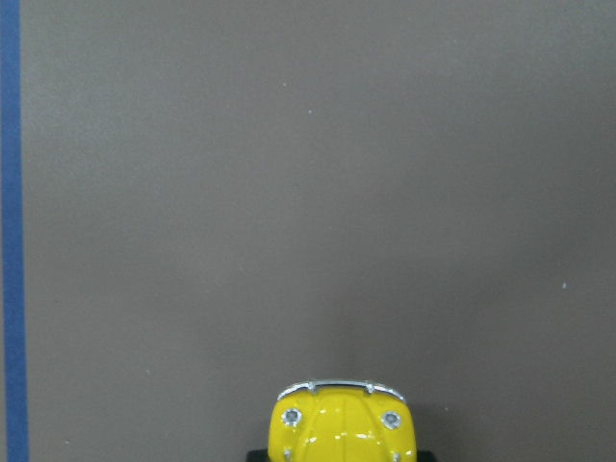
the spot at (111, 41) depth (from camera):
21 centimeters
Distance (the spot at (111, 41), the yellow beetle toy car at (342, 429)):
20 centimeters
line length the spot at (28, 180) to the spot at (131, 244):
6 centimeters
camera-nearest of the yellow beetle toy car at (342, 429) and the spot at (605, 42):
The yellow beetle toy car at (342, 429)
camera depth of the spot at (131, 244):
20 centimeters
the spot at (608, 72) vs the spot at (385, 449) depth delta:
7 centimeters
measured distance the spot at (605, 42) to the spot at (385, 449):
20 centimeters
